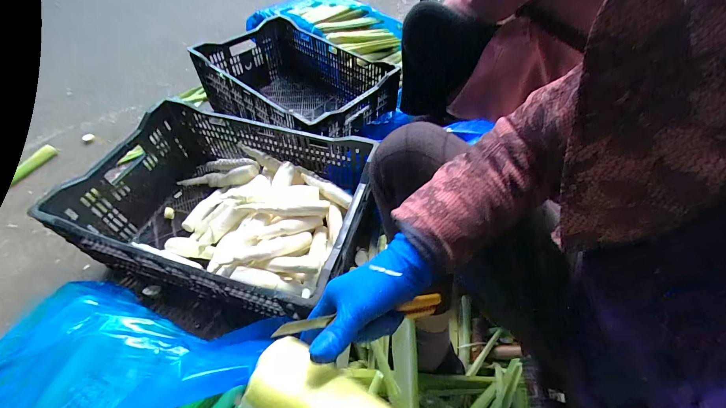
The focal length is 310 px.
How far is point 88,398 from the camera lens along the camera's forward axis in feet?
1.34

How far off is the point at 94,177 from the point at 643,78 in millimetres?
880

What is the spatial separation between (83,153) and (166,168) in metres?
0.43

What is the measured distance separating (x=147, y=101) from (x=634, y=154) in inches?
55.53

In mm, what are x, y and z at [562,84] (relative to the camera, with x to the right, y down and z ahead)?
(188, -113, 291)

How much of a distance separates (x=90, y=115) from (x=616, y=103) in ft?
5.04

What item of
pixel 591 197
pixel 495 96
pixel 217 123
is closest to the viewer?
pixel 591 197

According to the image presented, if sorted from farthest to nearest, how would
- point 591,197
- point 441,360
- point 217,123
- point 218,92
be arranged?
point 218,92, point 217,123, point 441,360, point 591,197

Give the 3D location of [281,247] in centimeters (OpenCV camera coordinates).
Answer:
(-17.7, 9.4, 66.8)

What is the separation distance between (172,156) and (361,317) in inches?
31.30

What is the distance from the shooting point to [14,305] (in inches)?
27.18

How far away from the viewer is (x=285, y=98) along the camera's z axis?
3.780 ft

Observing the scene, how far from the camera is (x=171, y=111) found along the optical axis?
2.580 feet

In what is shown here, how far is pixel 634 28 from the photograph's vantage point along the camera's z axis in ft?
0.50

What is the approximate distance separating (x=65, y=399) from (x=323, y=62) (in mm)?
1015

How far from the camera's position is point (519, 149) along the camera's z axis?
0.32 metres

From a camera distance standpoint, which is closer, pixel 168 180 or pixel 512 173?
pixel 512 173

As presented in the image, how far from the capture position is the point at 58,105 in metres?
1.12

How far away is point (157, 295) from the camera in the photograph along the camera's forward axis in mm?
694

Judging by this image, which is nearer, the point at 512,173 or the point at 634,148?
the point at 634,148

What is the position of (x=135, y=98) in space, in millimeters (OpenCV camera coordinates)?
(-855, -397, 1160)

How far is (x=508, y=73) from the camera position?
81.0cm

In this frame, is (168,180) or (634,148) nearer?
(634,148)
